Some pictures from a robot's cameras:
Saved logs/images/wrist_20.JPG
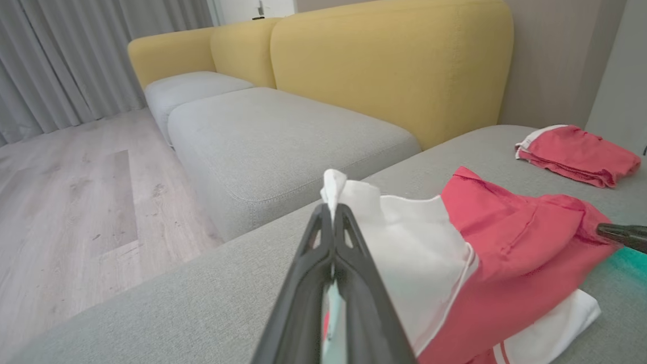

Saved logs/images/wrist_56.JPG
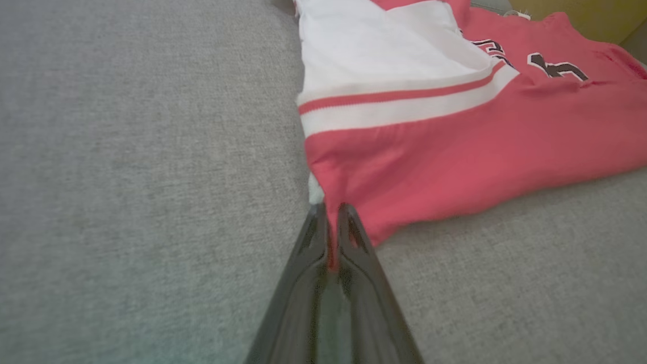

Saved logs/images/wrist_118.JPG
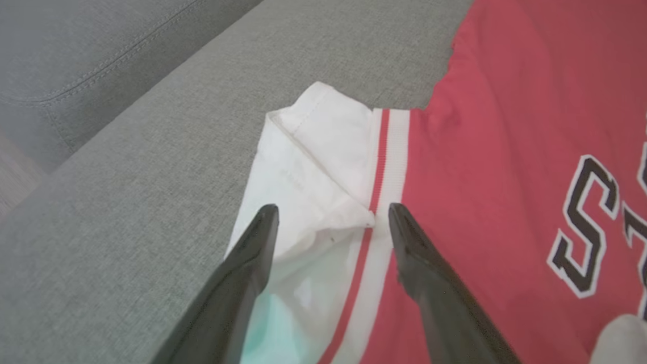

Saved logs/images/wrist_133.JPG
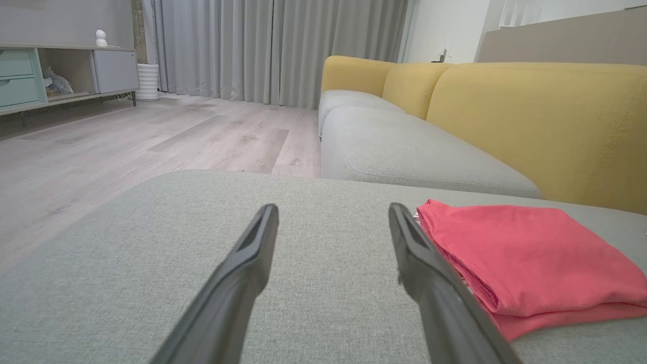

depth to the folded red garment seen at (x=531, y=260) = 0.25 m
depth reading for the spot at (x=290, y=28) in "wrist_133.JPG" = 3.37 m
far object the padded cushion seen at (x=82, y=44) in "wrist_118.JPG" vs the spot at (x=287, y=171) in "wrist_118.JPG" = the padded cushion seen at (x=82, y=44) in "wrist_118.JPG"
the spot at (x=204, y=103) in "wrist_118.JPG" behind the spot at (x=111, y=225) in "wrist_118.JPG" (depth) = 0.04 m
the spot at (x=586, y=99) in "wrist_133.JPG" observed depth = 0.66 m
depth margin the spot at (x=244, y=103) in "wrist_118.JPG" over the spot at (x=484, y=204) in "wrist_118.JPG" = 0.06 m
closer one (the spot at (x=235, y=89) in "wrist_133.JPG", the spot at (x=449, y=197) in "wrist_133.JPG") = the spot at (x=449, y=197) in "wrist_133.JPG"
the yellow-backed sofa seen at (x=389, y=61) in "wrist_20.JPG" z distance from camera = 0.84 m
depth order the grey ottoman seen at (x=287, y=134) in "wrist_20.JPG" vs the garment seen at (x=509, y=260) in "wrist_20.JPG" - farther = the grey ottoman
